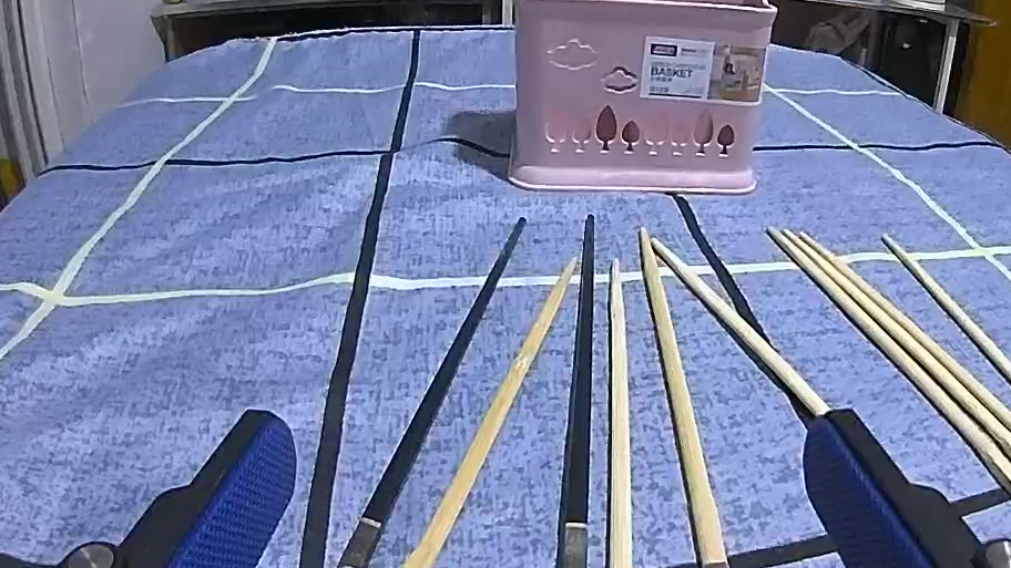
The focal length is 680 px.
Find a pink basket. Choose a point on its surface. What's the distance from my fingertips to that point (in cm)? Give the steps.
Where the fingertips would meet: at (550, 404), depth ~ 13.1 cm
Pink basket: at (643, 43), depth ~ 35.3 cm
Forward = object depth - fingertip depth = 35.3 - 13.1 = 22.2 cm
Right of the fingertips ~ 4.9 cm
Down from the fingertips ~ -13.3 cm
Straight-line distance = sqrt(forward**2 + right**2 + down**2) = sqrt(22.2**2 + 4.9**2 + (-13.3)**2) = 26.3 cm
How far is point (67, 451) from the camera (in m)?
0.182
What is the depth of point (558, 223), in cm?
34.7
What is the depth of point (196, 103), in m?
0.516
